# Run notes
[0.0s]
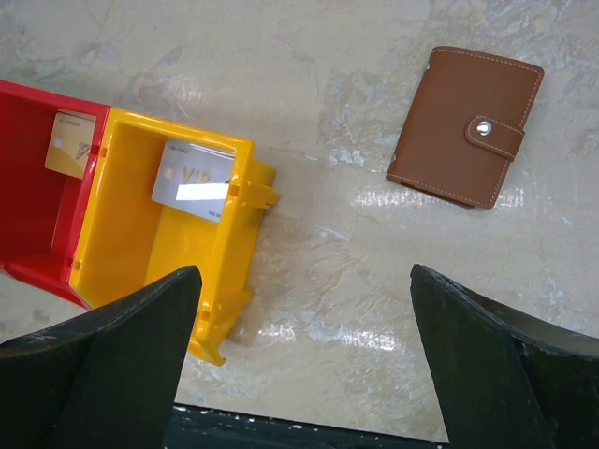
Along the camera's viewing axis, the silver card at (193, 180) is 304 mm out.
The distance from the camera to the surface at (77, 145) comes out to 336 mm.
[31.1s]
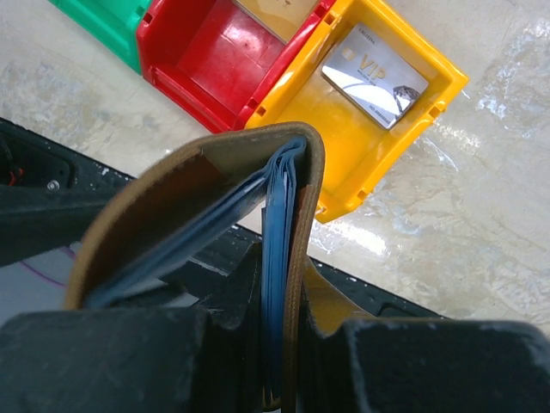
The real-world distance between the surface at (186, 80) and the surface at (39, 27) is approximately 188 mm.
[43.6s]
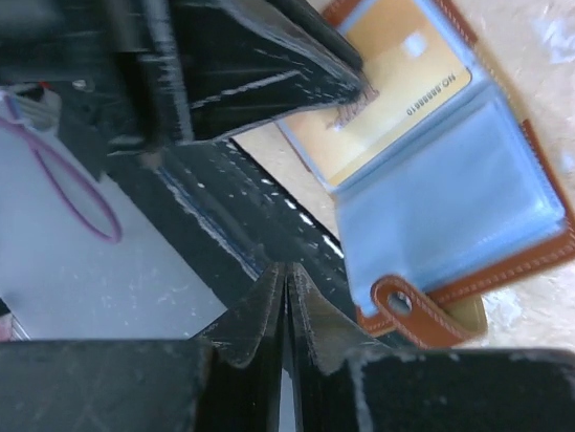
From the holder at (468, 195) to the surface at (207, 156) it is 173 mm.
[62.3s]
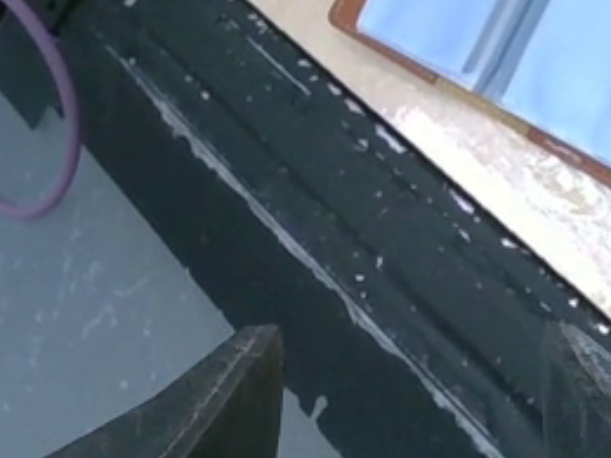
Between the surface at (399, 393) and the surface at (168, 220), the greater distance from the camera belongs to the surface at (168, 220).
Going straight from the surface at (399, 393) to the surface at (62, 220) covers 220 mm.
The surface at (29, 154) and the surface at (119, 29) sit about 87 mm from each other.
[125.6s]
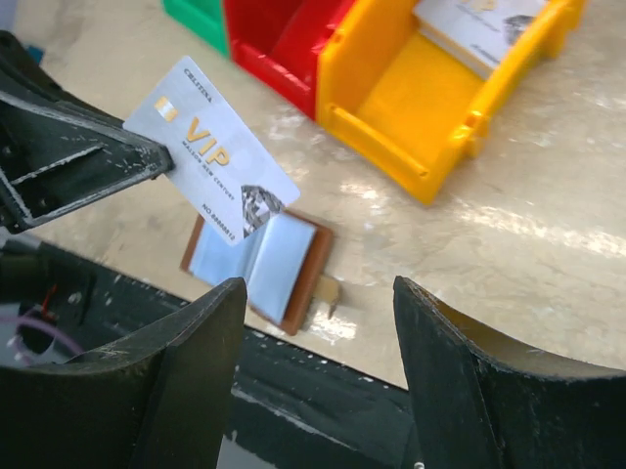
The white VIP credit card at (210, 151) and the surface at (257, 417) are 278 mm apart.
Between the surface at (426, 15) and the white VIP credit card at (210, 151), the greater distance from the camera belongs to the surface at (426, 15).
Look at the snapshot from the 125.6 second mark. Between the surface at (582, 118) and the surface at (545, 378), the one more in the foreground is the surface at (545, 378).
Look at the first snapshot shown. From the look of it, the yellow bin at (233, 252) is 269 mm from the camera.
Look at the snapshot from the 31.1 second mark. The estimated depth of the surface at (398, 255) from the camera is 386 mm.
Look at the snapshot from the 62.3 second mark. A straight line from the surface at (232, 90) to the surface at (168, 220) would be 67 mm long.
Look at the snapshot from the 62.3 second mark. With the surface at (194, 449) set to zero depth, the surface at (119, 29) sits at 382 mm.
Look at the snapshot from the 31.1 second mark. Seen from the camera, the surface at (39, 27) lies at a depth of 373 mm.
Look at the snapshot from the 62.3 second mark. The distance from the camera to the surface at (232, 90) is 426 mm.
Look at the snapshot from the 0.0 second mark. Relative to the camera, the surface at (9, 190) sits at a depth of 330 mm.
